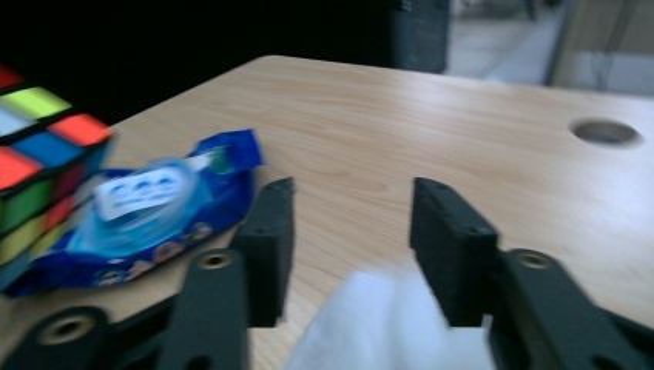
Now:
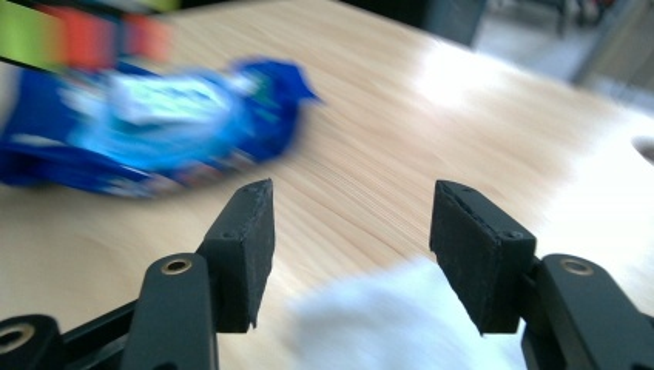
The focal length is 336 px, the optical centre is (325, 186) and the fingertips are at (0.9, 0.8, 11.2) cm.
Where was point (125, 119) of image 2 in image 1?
[105, 219]
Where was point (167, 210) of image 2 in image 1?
[145, 286]
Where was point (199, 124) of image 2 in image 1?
[166, 205]
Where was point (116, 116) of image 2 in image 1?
[100, 218]
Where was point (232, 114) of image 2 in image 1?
[192, 190]
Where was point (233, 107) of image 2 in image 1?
[193, 182]
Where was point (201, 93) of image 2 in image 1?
[165, 178]
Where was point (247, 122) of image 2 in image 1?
[208, 192]
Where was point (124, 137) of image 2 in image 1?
[107, 234]
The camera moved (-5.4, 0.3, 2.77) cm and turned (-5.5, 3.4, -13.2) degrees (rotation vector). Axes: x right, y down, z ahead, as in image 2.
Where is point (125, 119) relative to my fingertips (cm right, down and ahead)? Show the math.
Same point in image 1: (105, 219)
Lens distortion: small
Without the rotation = (105, 219) rotated by (5.5, -3.4, 13.2) degrees = (77, 132)
Parallax in x = 77 - 125 = -48 px
Pixels from centre = 77 - 325 = -248 px
Depth = (focal length * move right - pixels from centre * move ahead) / parallax = (336 * (-5.4) - (-248) * 2.77) / (-48) = (-1814.4 - (-686.96)) / (-48) = -1127.44 / (-48) = 23.5 cm
Right of the camera = (x - centre x) * depth / focal length = (125 - 325) * 23.5 / 336 = -14.0 cm
Down from the camera = (y - centre y) * depth / focal length = (119 - 186) * 23.5 / 336 = -4.7 cm
Offset = (right, down, depth) - fingertips = (-14.0, -4.7, 23.5) - (0.9, 0.8, 11.2) = (-14.9, -5.5, 12.3) cm
Between the fingers? no
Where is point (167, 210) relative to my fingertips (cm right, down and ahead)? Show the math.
Same point in image 1: (145, 286)
Lens distortion: small
Without the rotation = (145, 286) rotated by (5.5, -3.4, 13.2) degrees = (107, 209)
Parallax in x = 107 - 167 = -60 px
Pixels from centre = 107 - 325 = -218 px
Depth = (focal length * move right - pixels from centre * move ahead) / parallax = (336 * (-5.4) - (-218) * 2.77) / (-60) = (-1814.4 - (-603.86)) / (-60) = -1210.54 / (-60) = 20.2 cm
Right of the camera = (x - centre x) * depth / focal length = (167 - 325) * 20.2 / 336 = -9.5 cm
Down from the camera = (y - centre y) * depth / focal length = (210 - 186) * 20.2 / 336 = 1.4 cm
Offset = (right, down, depth) - fingertips = (-9.5, 1.4, 20.2) - (0.9, 0.8, 11.2) = (-10.4, 0.6, 9.0) cm
Between the fingers? no
